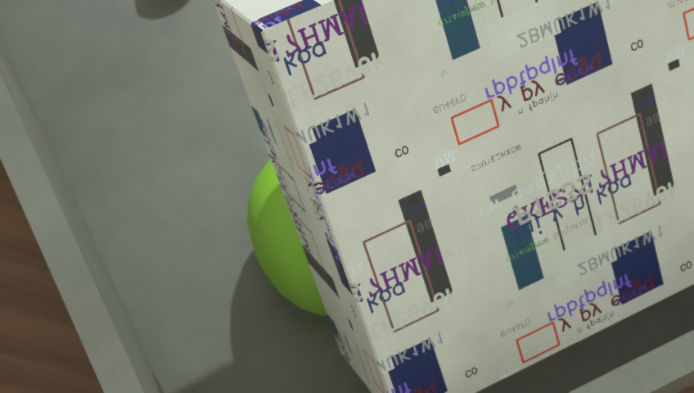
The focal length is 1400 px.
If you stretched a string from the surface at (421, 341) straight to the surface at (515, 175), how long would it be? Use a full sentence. The straight-line distance between the surface at (421, 341) and the surface at (515, 175) is 6.7 centimetres.
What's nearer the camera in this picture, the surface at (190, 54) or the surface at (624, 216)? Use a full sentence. Depth-wise, of the surface at (190, 54) and the surface at (624, 216), the nearer is the surface at (624, 216).
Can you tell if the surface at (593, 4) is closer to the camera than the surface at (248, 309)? Yes
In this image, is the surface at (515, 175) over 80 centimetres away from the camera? No
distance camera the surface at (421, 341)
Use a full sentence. The distance between the camera and the surface at (421, 341) comes out to 49.5 centimetres.
